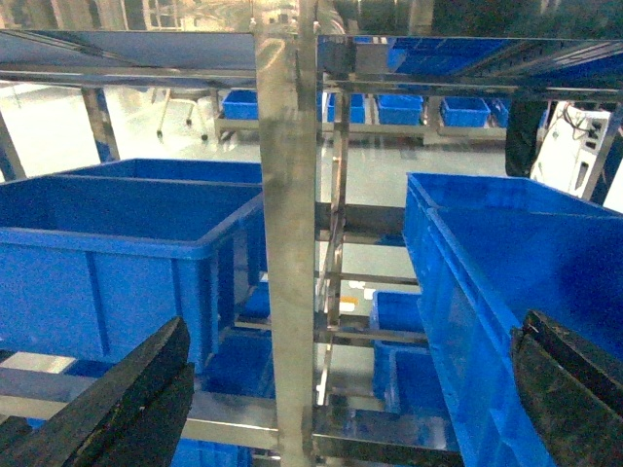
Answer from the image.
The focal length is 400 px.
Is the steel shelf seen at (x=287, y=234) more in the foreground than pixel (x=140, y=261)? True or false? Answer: true
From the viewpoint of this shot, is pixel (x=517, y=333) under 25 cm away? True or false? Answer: true
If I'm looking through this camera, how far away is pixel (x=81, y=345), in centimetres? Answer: 48.4 cm
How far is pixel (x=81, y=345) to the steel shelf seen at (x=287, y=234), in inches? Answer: 14.2 in
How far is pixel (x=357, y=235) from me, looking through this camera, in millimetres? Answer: 1129 mm
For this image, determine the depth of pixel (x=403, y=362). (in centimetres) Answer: 93.8 cm
